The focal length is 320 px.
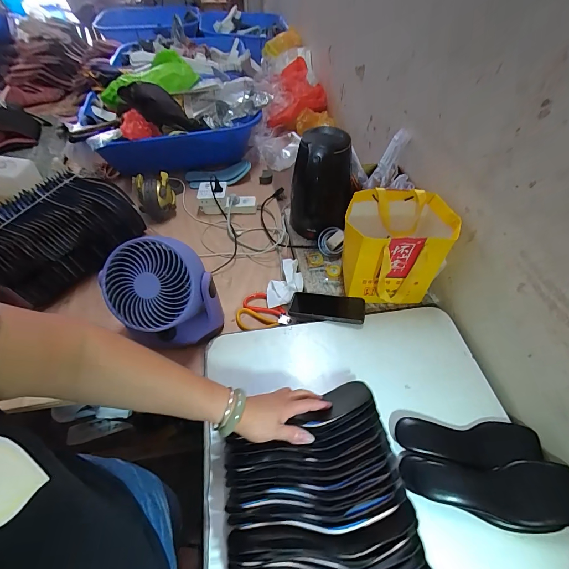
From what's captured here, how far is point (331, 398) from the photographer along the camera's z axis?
535mm

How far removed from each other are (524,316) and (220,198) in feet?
2.572

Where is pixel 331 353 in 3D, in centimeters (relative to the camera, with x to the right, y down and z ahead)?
(9.3, 13.6, 62.7)

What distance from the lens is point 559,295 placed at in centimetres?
45.1

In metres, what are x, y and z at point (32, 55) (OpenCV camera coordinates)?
(-1.125, -1.026, 1.417)

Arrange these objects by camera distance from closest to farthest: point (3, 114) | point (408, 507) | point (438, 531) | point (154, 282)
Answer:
point (408, 507)
point (438, 531)
point (154, 282)
point (3, 114)

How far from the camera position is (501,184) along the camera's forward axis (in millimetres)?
529

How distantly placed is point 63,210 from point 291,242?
1.820ft

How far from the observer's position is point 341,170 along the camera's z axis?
2.457ft

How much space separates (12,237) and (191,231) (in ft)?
1.309

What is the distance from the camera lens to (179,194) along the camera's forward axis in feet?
3.324

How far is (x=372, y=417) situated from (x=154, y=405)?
0.311 meters

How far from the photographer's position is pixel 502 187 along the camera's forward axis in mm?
527

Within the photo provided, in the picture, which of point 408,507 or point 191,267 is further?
point 191,267

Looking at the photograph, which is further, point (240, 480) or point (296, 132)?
point (296, 132)

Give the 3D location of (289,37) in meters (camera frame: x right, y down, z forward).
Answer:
(0.023, -1.189, 1.528)

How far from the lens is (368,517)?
399mm

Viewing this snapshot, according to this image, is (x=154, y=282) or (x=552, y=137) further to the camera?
(x=154, y=282)

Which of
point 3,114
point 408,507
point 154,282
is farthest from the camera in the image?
point 3,114

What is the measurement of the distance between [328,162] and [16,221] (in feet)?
2.324

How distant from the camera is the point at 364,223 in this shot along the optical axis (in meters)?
0.741

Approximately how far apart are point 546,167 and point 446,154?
279mm

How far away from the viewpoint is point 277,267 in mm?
849
